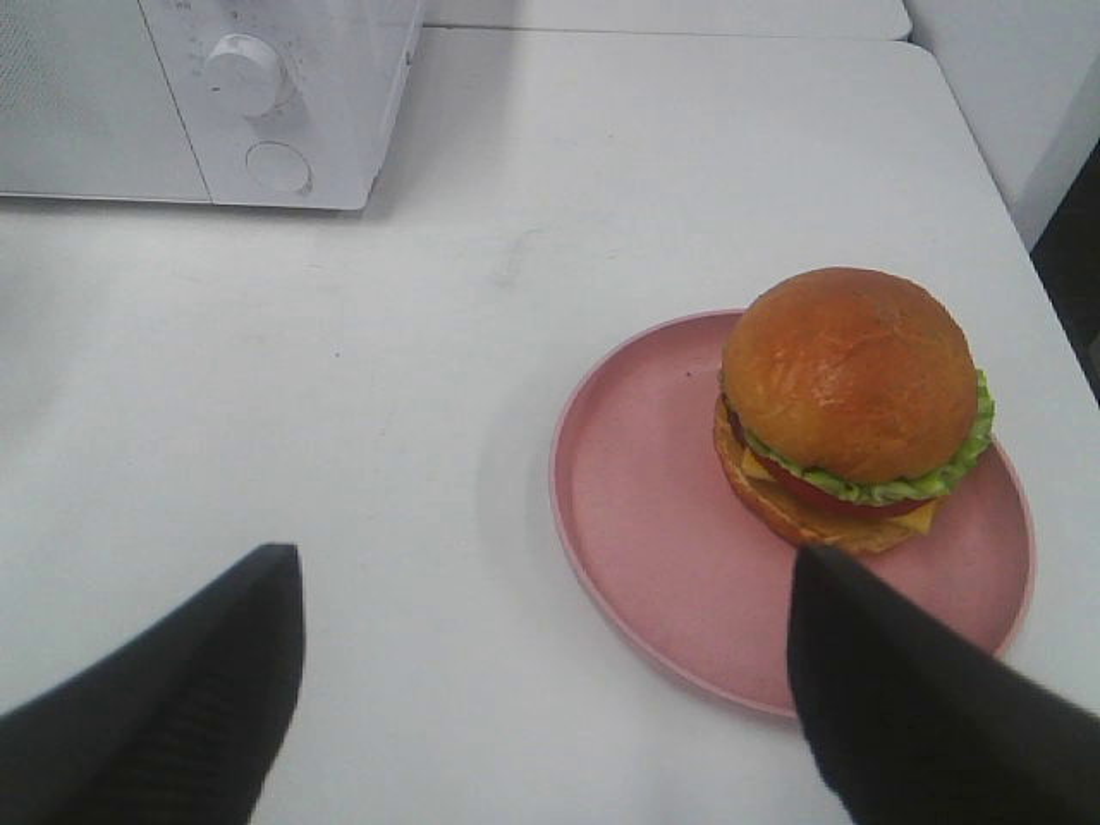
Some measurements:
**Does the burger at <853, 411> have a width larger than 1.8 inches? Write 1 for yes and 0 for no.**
1

